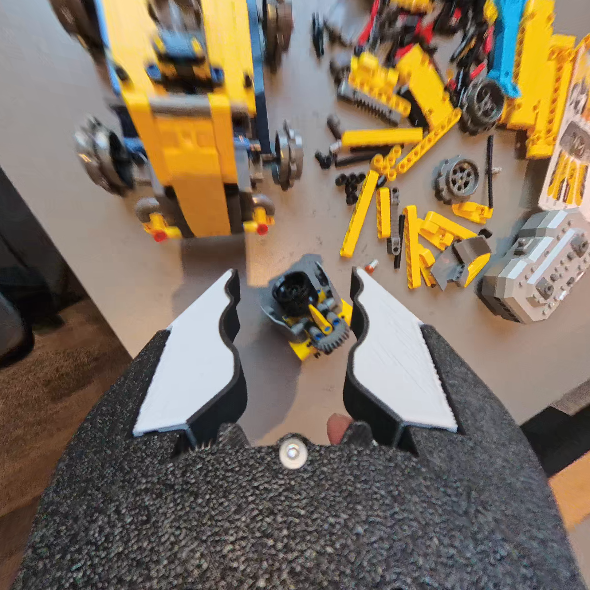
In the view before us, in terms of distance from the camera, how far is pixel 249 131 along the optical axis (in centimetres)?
15.3

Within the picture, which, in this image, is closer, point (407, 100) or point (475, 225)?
point (407, 100)

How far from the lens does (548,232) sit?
8.47 inches

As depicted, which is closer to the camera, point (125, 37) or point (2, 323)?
point (125, 37)

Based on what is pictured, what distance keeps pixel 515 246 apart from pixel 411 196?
0.380 feet

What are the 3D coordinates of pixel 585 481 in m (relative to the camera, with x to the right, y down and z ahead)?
(0.254, 0.163, 0.217)

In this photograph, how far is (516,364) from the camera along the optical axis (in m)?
0.270

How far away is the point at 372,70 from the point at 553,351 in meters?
0.342

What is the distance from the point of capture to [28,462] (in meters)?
0.797

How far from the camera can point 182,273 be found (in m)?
0.188

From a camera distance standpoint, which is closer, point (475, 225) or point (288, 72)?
point (288, 72)

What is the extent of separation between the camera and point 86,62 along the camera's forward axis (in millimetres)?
157

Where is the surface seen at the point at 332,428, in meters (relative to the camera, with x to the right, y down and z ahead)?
(0.034, 0.121, 0.223)

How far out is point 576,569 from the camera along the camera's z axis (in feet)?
0.135

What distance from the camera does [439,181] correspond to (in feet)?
0.692

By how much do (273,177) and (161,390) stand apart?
16.9 cm

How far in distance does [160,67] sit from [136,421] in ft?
0.514
